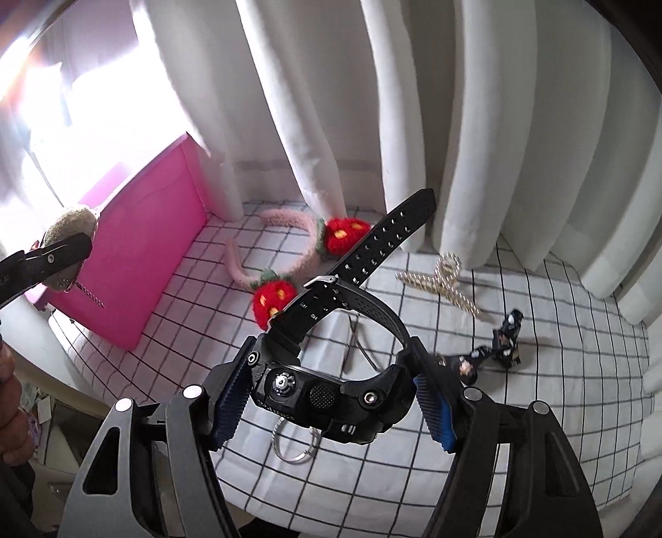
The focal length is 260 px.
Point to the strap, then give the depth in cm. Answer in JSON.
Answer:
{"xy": [384, 244], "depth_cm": 12.9}

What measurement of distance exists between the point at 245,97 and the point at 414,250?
0.345 metres

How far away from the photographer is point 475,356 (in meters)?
0.219

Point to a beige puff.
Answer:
(68, 225)

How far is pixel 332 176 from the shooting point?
12.75 inches

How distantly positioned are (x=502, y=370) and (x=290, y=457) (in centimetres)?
24.7

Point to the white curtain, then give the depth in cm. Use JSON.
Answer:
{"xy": [455, 124], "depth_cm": 20.2}

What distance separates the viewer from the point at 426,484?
174mm

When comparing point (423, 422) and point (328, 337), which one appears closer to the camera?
point (423, 422)

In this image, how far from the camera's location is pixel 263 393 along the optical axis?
0.074 m

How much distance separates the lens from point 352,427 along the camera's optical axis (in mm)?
68

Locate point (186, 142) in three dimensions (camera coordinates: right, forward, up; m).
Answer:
(-0.236, 0.318, 0.225)

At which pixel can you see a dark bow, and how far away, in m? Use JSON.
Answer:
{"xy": [496, 343], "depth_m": 0.232}

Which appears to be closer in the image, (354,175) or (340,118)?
(340,118)

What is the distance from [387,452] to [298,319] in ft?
0.603

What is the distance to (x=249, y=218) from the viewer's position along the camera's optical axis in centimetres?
43.6

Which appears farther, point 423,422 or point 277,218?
point 277,218

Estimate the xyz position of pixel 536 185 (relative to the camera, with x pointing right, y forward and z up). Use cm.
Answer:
(26.1, 23.0, 12.3)

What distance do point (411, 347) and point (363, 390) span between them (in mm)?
32

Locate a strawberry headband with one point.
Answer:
[289,256]

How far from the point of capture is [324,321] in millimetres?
295

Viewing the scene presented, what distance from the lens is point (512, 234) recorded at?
1.039 ft

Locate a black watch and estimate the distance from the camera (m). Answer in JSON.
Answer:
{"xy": [331, 393], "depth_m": 0.072}
